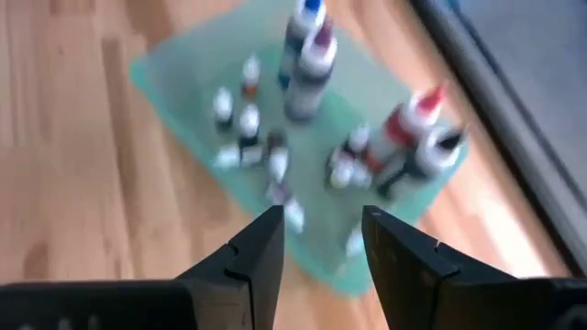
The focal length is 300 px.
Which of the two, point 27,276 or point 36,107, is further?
point 36,107

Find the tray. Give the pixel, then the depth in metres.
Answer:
(179,68), 0.297 metres

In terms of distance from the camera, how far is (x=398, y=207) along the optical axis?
0.999ft

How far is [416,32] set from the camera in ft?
1.349

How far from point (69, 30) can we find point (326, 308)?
0.383 m

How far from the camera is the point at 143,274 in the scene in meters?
0.241

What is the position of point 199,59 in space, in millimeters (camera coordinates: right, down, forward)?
(-101, -111, 307)

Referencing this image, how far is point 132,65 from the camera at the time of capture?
312mm

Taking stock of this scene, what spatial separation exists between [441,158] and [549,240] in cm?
21.1

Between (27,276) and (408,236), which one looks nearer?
(408,236)

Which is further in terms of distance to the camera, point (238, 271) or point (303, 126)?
point (303, 126)

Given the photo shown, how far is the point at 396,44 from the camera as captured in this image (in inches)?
15.59

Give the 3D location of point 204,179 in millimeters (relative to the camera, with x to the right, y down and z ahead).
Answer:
(-87, 12, 281)

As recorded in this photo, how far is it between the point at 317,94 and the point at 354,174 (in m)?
0.085

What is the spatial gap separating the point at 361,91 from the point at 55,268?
1.115ft

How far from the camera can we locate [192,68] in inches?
12.37

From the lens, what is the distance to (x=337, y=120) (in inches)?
13.13

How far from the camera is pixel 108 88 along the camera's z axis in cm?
29.7
